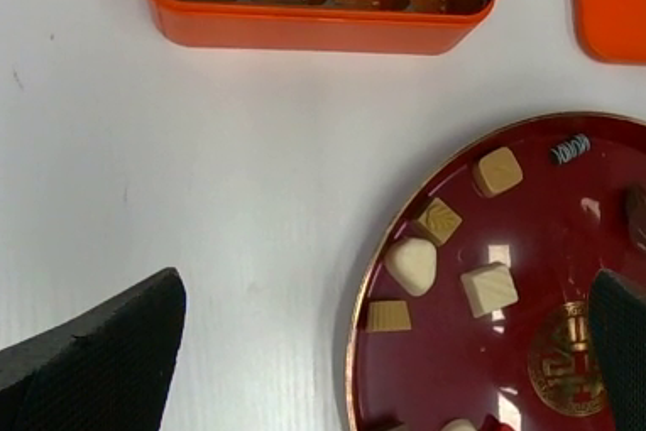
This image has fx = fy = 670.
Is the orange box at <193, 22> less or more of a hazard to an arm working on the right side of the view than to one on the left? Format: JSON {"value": "less"}
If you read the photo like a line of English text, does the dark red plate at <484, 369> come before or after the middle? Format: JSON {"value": "after"}
